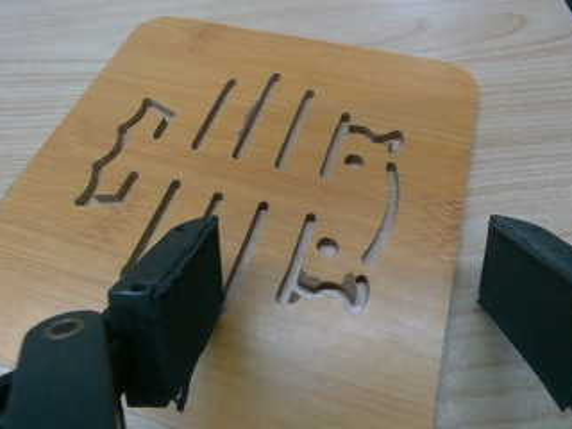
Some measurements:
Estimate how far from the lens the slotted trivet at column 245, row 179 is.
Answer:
129 mm.
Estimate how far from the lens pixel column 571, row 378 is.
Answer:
61 mm.
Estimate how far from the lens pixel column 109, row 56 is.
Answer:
166 mm.
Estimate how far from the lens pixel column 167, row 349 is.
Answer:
66 mm.
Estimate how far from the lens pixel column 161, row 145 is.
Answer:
139 mm.
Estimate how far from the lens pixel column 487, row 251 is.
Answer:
83 mm.
